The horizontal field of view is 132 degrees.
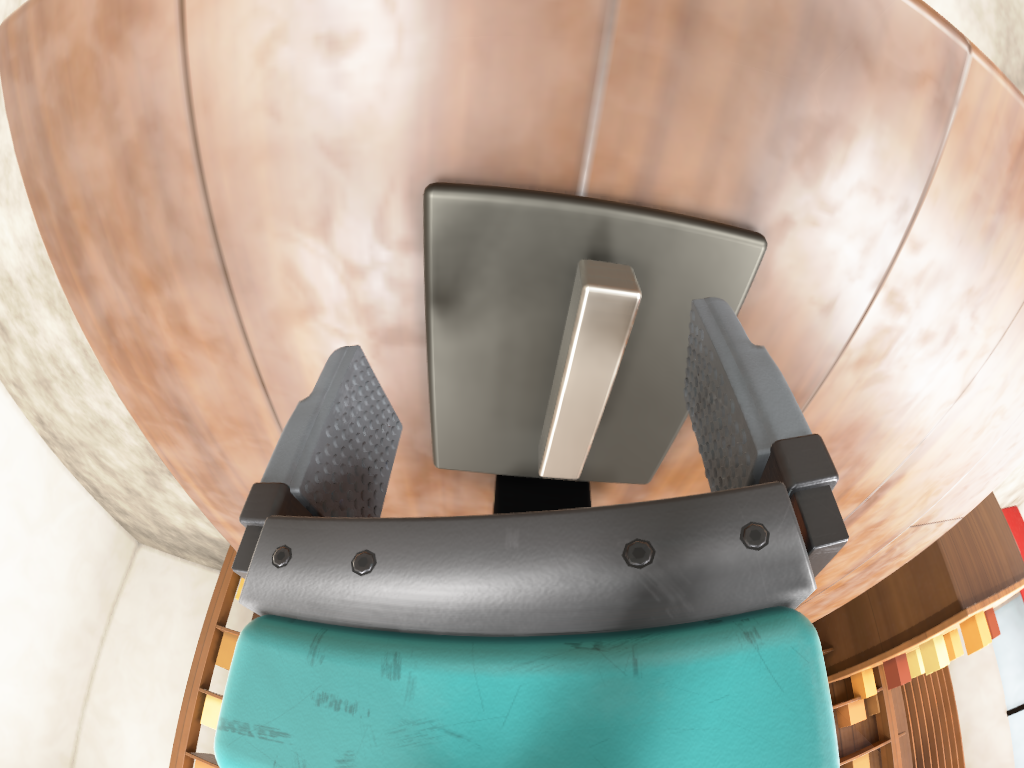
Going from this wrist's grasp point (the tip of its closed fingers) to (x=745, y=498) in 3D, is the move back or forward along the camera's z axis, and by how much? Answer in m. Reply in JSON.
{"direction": "back", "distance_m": 0.071}

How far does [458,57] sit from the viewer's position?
0.339 feet

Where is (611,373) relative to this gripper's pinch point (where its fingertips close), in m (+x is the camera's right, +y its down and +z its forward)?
(0.028, 0.001, 0.012)

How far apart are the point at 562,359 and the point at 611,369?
0.057ft

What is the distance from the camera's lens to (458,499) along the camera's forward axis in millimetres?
264

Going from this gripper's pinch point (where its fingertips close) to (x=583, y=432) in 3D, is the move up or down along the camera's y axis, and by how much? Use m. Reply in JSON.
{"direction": "down", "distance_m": 0.022}

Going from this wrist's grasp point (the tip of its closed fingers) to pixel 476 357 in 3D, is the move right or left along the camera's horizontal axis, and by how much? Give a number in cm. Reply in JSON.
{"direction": "left", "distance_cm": 1.9}

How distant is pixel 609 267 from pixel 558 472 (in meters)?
0.090

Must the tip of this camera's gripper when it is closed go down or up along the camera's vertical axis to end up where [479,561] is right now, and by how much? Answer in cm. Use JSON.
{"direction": "down", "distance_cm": 3.1}

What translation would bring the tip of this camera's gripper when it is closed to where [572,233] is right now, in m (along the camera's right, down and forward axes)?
(0.014, -0.044, 0.004)

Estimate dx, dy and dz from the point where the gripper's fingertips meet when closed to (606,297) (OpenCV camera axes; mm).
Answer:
(22, -20, -9)

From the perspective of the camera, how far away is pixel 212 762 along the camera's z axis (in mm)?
1452

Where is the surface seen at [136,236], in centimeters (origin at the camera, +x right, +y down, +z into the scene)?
(-16.7, -6.6, 14.0)

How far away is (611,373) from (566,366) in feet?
0.050

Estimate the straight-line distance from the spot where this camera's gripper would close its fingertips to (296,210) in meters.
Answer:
0.101

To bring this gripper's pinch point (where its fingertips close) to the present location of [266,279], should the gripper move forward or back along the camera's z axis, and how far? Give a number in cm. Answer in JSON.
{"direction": "forward", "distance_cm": 2.7}

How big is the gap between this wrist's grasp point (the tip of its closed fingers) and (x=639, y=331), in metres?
0.054

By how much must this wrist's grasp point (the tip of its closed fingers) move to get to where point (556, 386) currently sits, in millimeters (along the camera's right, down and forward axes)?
(11, 5, 27)

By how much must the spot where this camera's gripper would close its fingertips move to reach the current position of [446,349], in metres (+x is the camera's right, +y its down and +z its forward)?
(-0.031, -0.009, 0.040)

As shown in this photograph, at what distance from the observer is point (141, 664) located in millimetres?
2340
